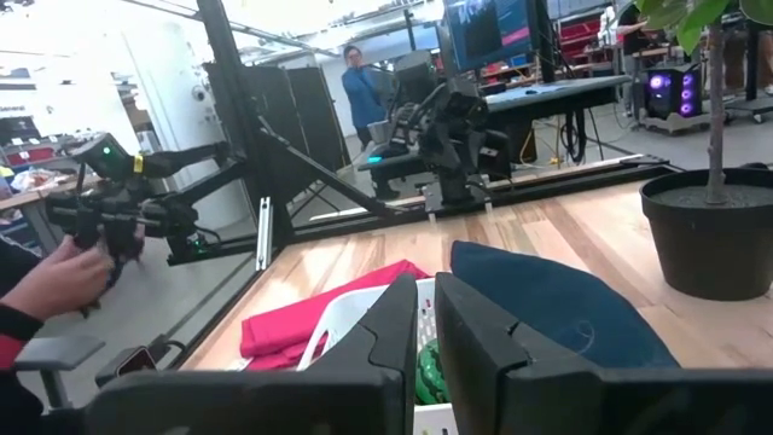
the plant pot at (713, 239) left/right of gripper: Right.
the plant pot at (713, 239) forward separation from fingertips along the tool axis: 22 cm.
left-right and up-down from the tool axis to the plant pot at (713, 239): Right 28 cm, down 8 cm.
